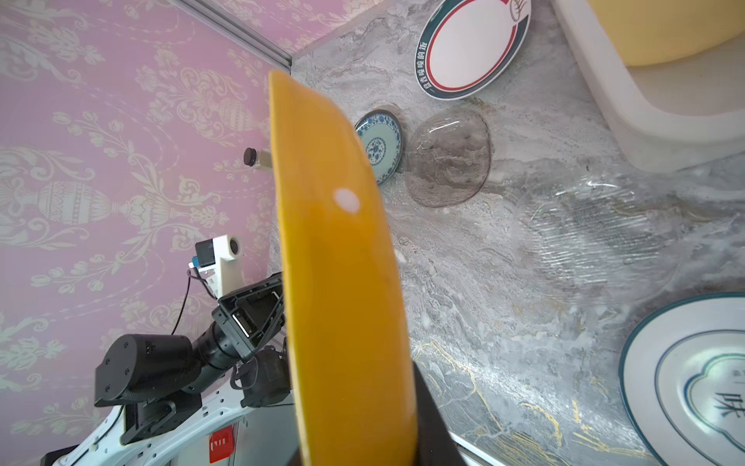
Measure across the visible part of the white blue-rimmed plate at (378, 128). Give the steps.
True size ≈ 13.0 cm
Opposite edges: (371, 111), (394, 170)
Size in pixels = √((394 - 371)² + (170 - 111)²) = 63 px
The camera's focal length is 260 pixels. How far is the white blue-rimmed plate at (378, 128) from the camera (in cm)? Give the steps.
Distance = focal length × true size / size in pixels = 260 × 13.0 / 63 = 53.7 cm
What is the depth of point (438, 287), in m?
0.423
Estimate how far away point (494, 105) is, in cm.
39.2
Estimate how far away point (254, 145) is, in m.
0.787
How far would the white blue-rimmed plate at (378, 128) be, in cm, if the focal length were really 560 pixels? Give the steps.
Distance = focal length × true size / size in pixels = 560 × 13.0 / 63 = 115.6 cm
